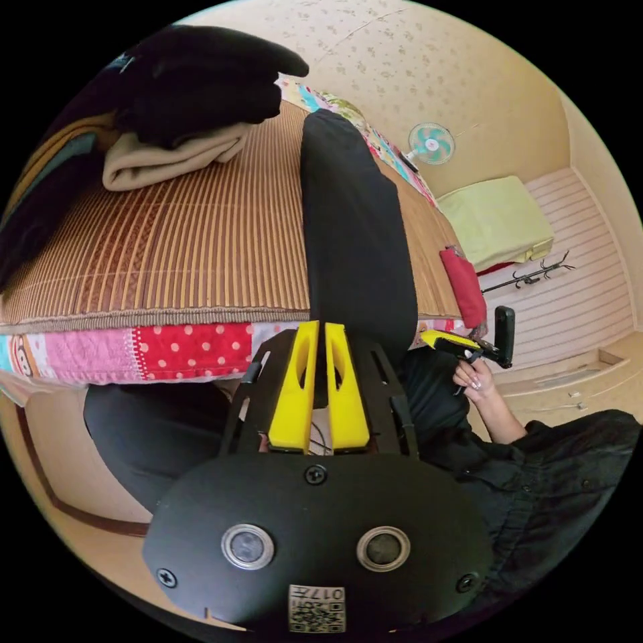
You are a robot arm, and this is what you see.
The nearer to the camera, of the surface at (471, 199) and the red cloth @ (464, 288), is the red cloth @ (464, 288).
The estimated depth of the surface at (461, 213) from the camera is 145.2 cm.
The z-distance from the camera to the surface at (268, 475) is 4.5 cm.
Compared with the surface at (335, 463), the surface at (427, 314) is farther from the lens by 33.3 cm.
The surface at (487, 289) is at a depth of 160.8 cm.
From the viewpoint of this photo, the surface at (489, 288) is 159.1 cm away.
